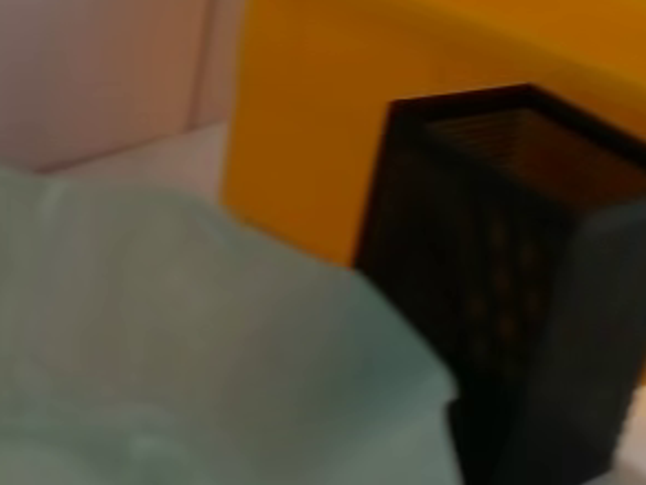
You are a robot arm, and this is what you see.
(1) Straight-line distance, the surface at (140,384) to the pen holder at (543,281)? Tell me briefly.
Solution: About 12.9 cm, straight-line.
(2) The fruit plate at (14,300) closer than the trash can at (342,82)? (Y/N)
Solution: Y
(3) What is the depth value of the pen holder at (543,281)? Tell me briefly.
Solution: About 35.8 cm from the camera.
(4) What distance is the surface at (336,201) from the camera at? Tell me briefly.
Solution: Its depth is about 51.1 cm.
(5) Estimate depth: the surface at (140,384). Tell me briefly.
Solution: It's 41.0 cm away.
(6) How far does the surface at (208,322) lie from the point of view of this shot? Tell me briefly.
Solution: The camera is 41.2 cm from the surface at (208,322).
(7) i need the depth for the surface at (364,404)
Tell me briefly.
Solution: The camera is 36.8 cm from the surface at (364,404).
